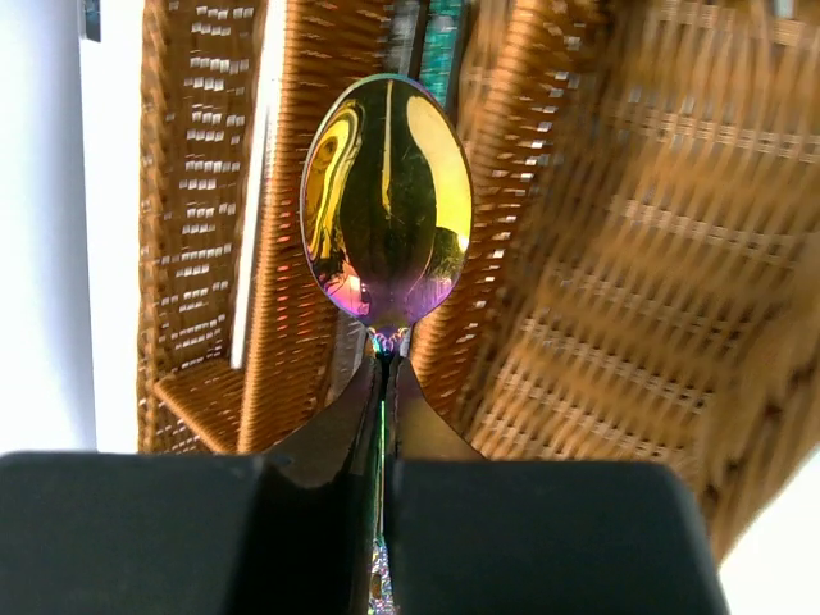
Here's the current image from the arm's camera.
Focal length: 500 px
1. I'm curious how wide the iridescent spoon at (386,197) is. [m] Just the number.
0.041
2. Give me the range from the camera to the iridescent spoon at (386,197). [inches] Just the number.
4.7
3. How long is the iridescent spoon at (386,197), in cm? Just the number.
6.8
